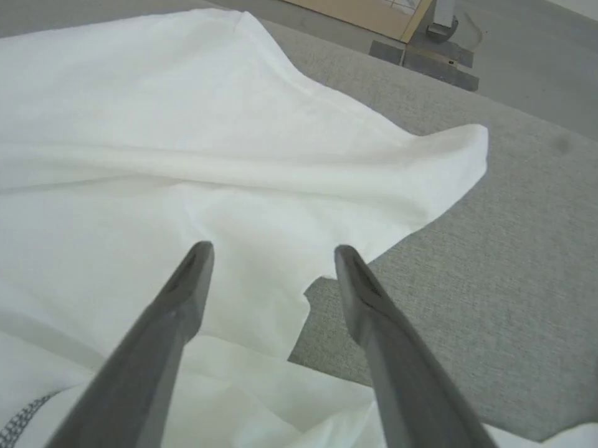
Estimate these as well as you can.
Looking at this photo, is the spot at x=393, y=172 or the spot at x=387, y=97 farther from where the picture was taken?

the spot at x=387, y=97

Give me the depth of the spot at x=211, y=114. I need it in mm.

~189mm

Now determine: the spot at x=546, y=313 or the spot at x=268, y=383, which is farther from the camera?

the spot at x=546, y=313

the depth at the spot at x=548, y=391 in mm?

~174mm

